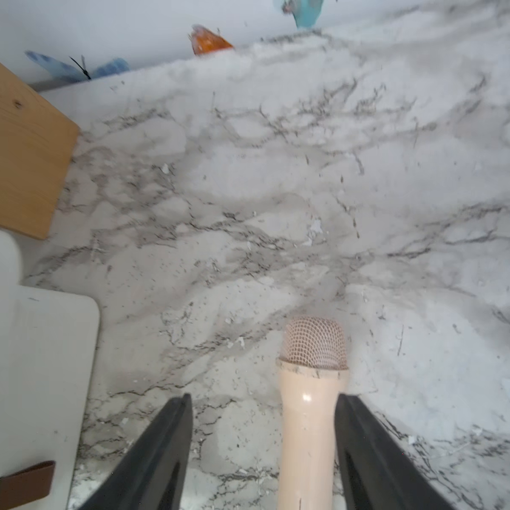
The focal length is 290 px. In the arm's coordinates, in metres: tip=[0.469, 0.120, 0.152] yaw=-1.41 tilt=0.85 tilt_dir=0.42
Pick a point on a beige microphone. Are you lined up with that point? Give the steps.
Beige microphone: pixel (314, 374)
Where the gripper would land if lowered vertically: (297, 393)
Gap right in the image: about 0.011 m
Gap up in the image: about 0.010 m
Image right, in the arm's axes = (cos(yaw), sin(yaw)) = (cos(-1.41), sin(-1.41)) = (0.160, -0.987)
Image up, in the arm's axes = (-sin(yaw), cos(yaw)) = (0.987, 0.160)
Move = gap right * image right + gap up * image up = 0.011 * (0.160, -0.987) + 0.010 * (0.987, 0.160) = (0.012, -0.009) m
Target = tip + move = (0.469, 0.120) + (0.012, -0.009) = (0.481, 0.111) m
Distance to move = sqrt(0.012^2 + (-0.009)^2) = 0.015 m
Lined up (within 0.02 m)? 0.015 < 0.02, so yes
